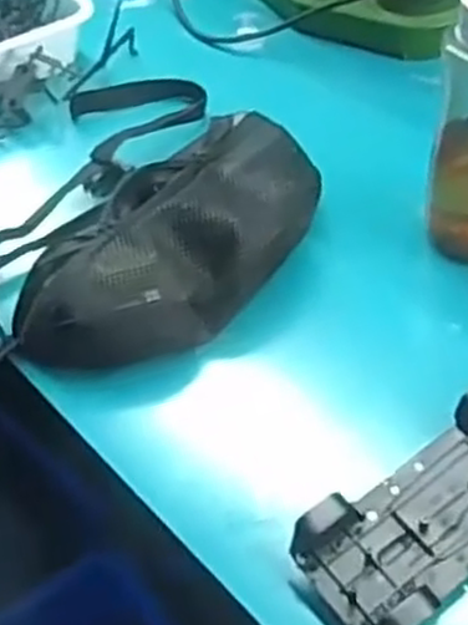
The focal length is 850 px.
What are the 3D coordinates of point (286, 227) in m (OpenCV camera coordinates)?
(0.038, -0.061, 0.601)

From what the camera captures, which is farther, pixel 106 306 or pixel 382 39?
pixel 382 39

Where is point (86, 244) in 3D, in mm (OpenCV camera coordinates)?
(-103, -48, 596)

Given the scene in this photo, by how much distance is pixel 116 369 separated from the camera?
0.607m

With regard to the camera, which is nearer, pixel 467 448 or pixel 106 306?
pixel 467 448

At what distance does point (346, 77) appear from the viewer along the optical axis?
0.858 metres

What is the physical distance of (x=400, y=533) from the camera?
482 millimetres

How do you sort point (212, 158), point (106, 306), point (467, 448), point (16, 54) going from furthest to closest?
1. point (16, 54)
2. point (212, 158)
3. point (106, 306)
4. point (467, 448)

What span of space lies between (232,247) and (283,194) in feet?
0.184

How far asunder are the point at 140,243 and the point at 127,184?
61 millimetres

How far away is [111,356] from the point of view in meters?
0.599

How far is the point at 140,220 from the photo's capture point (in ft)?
1.986

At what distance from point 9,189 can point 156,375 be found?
28.4cm

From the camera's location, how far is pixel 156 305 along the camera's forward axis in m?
0.582

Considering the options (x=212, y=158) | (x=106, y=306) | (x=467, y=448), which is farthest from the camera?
(x=212, y=158)

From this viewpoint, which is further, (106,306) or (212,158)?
(212,158)

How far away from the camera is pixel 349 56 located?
859 mm

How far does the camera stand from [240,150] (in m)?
0.678

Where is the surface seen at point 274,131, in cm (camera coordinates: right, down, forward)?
(3.4, -15.1, 70.0)

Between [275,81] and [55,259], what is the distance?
0.391m

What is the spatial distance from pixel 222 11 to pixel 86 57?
0.168 m

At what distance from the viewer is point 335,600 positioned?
461 millimetres

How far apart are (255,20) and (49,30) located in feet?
0.733
